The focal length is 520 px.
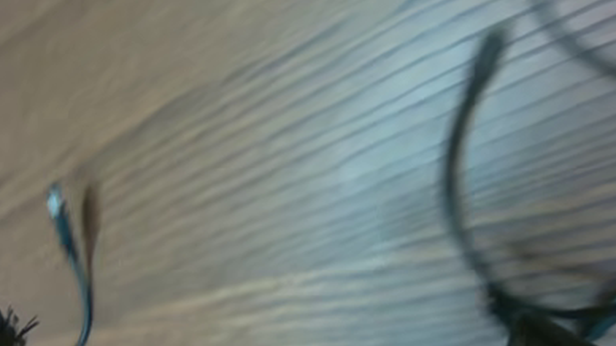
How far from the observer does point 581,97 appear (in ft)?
0.80

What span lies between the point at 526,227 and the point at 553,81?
0.229 feet

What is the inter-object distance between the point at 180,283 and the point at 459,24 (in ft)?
0.71

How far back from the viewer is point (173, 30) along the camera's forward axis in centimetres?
30.9

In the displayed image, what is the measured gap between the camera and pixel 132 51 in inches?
12.56

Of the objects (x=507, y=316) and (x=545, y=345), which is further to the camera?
(x=507, y=316)

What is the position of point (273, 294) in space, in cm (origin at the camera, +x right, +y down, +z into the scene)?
(-2.0, 6.9, 29.6)

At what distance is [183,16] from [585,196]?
0.777 ft

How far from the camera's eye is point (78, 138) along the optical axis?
1.102 ft

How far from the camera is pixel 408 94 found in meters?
0.27

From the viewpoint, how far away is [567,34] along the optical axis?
0.24 m

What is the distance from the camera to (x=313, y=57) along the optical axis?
0.926ft

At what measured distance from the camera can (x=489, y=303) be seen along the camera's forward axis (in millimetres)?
261

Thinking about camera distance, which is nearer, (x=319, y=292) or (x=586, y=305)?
(x=586, y=305)

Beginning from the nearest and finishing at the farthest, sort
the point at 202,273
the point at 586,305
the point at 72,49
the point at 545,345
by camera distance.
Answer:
the point at 545,345 < the point at 586,305 < the point at 202,273 < the point at 72,49

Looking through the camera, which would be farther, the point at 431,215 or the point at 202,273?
the point at 202,273

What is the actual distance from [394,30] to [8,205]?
11.57 inches

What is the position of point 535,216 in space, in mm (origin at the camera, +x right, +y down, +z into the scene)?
(107, 20, 253)

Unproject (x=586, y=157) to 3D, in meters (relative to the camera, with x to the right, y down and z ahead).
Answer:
(0.127, -0.007, 0.245)

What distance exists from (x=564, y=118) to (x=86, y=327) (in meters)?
0.31

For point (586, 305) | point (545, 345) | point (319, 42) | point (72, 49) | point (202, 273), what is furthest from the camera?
point (72, 49)

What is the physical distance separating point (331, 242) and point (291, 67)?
3.89 inches

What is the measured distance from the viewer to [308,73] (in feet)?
0.93
